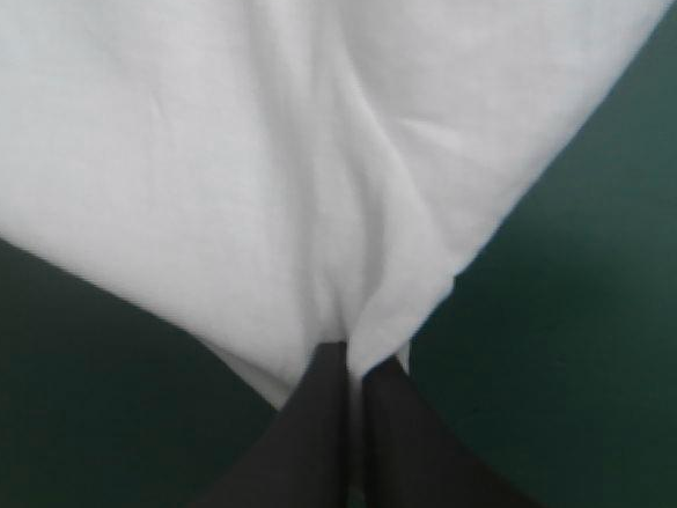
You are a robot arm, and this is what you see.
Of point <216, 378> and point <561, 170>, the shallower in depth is point <561, 170>.
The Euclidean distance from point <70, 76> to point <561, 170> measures five inches.
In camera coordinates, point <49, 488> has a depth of seven inches.
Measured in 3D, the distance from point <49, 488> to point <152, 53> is five inches.
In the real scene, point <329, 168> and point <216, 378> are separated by three inches, point to point.
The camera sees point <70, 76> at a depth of six inches.
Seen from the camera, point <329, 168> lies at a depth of five inches.
